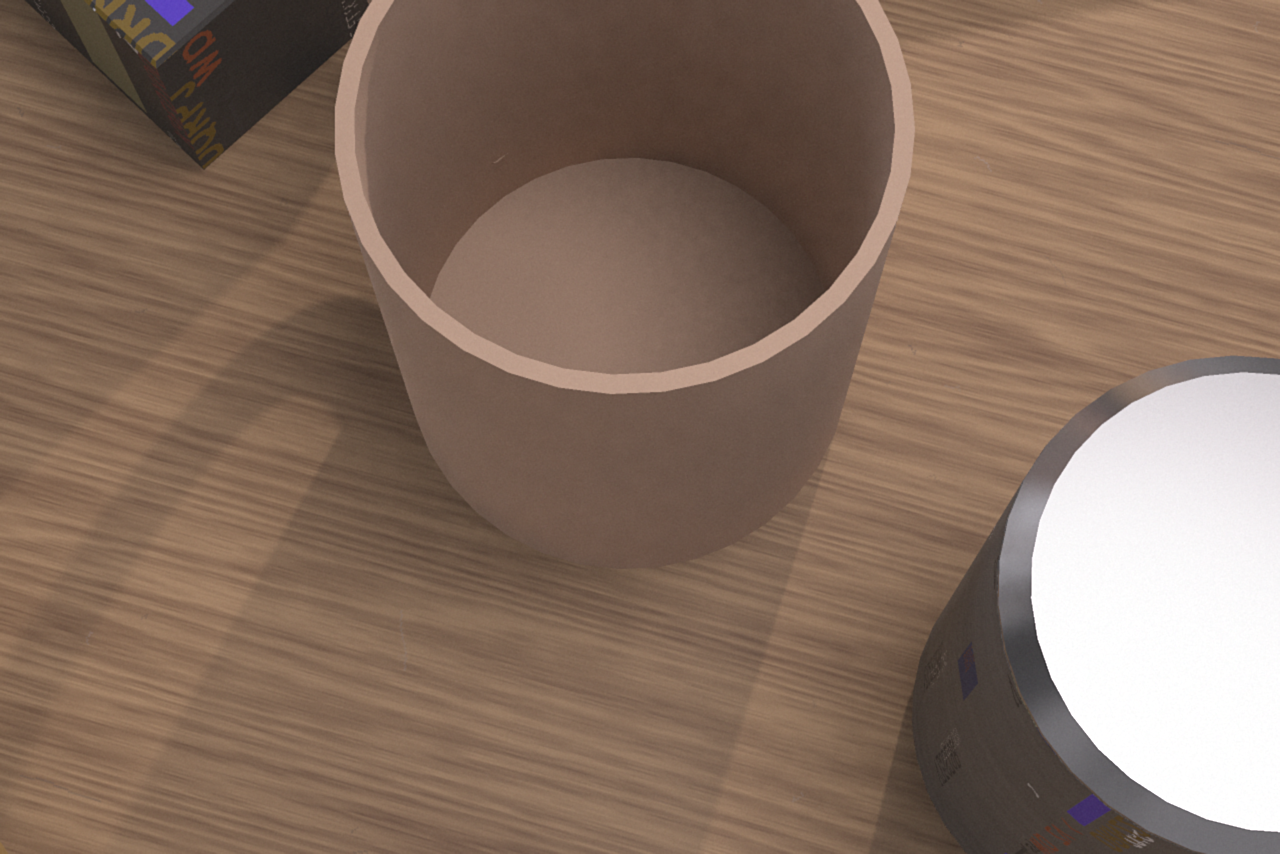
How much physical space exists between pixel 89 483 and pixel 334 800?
8.0 cm

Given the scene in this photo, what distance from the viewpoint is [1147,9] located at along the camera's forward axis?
1.478 ft

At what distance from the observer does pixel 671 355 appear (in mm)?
423

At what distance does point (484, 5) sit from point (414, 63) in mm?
16

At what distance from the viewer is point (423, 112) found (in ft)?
1.22

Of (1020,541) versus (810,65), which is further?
(810,65)

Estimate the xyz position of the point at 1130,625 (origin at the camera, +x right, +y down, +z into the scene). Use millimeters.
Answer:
(69, 28, 299)

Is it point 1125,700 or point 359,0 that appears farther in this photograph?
point 359,0

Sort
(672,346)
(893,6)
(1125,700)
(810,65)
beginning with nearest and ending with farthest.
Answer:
(1125,700), (810,65), (672,346), (893,6)

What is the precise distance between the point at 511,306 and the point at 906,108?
123mm

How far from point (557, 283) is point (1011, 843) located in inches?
5.67

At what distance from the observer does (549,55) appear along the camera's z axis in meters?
0.39

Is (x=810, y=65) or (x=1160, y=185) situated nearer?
(x=810, y=65)

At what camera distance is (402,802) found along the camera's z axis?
401 millimetres

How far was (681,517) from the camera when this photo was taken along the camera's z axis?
38.2 centimetres

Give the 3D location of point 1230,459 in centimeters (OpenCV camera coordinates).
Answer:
(8.5, 0.5, 30.6)

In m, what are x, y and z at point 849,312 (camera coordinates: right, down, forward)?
(0.032, -0.018, 0.327)

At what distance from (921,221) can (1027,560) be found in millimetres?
147

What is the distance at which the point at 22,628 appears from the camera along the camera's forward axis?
0.41 metres

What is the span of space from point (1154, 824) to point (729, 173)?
180 millimetres

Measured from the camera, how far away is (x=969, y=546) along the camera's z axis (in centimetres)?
41.6

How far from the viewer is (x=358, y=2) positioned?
0.44m

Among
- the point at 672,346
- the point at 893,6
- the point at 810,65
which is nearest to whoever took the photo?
the point at 810,65
